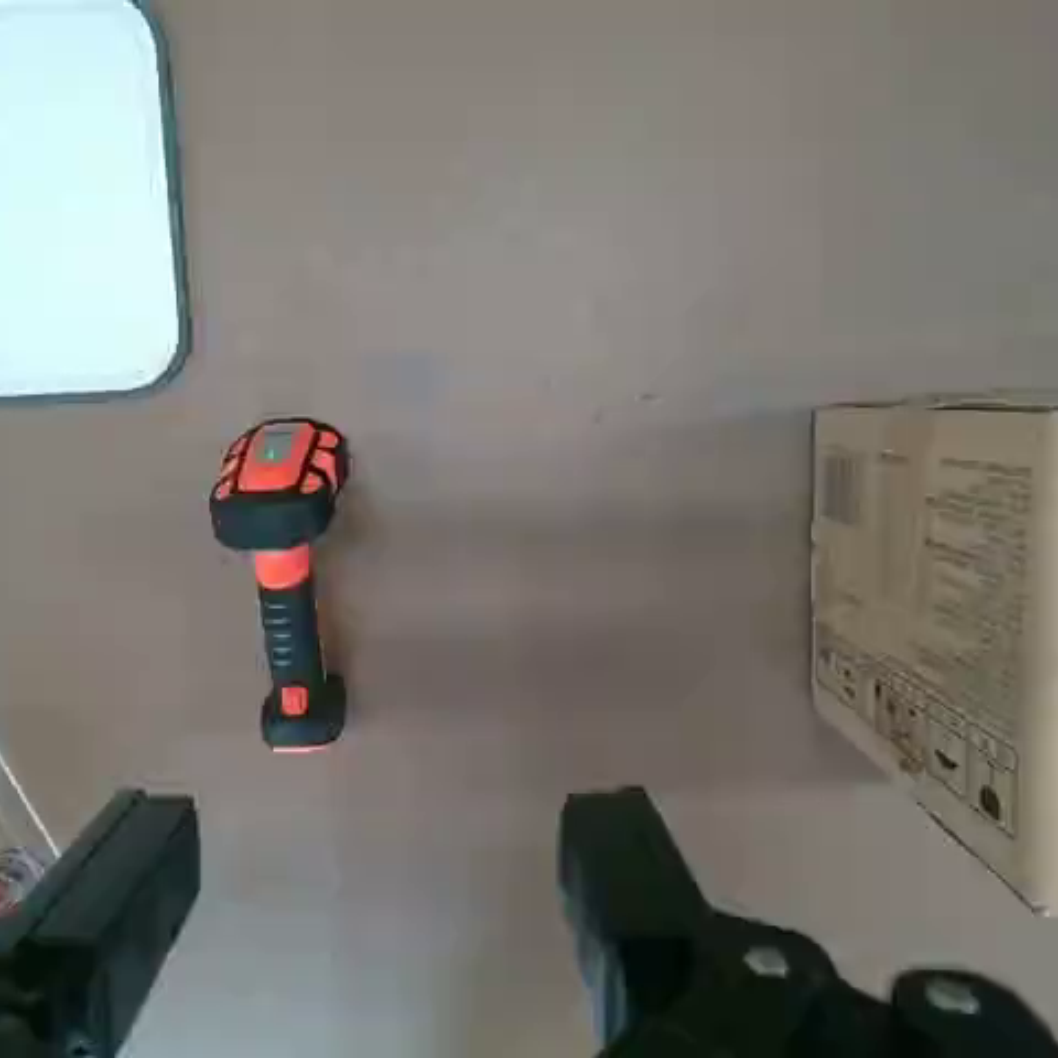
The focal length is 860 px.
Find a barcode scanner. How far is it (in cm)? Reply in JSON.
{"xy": [283, 479], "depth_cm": 47.6}
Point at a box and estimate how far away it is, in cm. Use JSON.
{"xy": [973, 534], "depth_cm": 36.5}
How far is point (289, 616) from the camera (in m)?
0.489
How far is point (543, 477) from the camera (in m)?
0.549
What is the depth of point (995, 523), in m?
0.350
